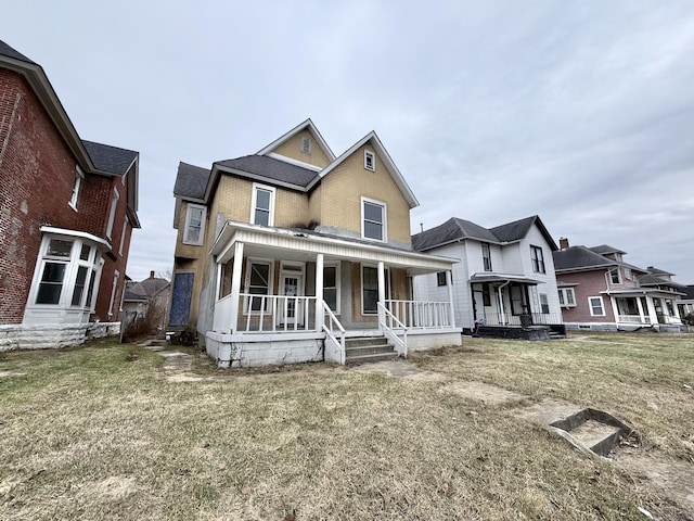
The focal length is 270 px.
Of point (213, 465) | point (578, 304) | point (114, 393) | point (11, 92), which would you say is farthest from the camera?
point (578, 304)

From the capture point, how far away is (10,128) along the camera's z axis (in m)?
7.47

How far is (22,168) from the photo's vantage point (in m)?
8.04

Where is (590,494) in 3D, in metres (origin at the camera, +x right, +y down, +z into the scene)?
(1.88, 1.81, 2.09)

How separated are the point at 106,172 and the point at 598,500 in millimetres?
17140

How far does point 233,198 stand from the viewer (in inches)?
400

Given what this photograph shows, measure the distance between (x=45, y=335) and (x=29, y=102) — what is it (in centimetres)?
720

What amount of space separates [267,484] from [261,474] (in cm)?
15

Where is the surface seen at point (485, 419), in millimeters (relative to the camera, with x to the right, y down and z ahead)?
(1785, 2051, 3494)

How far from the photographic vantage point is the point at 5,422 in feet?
10.1

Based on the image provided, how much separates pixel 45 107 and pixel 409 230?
1381 centimetres

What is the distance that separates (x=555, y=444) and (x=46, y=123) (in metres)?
15.1

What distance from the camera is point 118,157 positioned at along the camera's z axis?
13.7m

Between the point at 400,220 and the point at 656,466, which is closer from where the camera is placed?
the point at 656,466

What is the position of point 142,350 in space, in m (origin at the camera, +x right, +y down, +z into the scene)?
(-7.18, 3.14, 9.51)

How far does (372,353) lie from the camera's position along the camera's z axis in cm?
780

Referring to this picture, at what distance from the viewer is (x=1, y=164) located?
7289 mm

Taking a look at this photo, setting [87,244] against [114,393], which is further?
[87,244]

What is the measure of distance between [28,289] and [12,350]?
1.87 metres

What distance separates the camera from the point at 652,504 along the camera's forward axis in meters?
2.03

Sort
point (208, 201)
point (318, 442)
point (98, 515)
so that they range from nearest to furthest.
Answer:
point (98, 515), point (318, 442), point (208, 201)

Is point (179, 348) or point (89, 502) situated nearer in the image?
point (89, 502)

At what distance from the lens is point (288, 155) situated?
1338 cm
